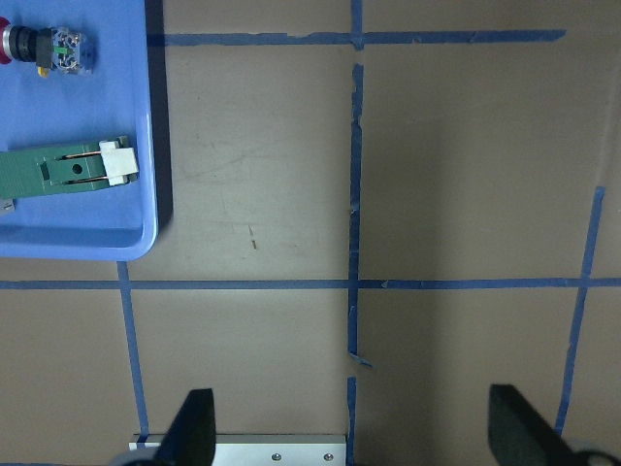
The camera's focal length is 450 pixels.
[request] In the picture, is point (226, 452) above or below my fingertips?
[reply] below
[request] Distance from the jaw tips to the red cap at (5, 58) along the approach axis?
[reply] about 25.2 cm
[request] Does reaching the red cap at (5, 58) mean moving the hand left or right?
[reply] left
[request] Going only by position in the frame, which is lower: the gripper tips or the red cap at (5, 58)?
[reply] the gripper tips
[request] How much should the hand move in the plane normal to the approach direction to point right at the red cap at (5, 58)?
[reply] left 28.3 cm, up 18.7 cm
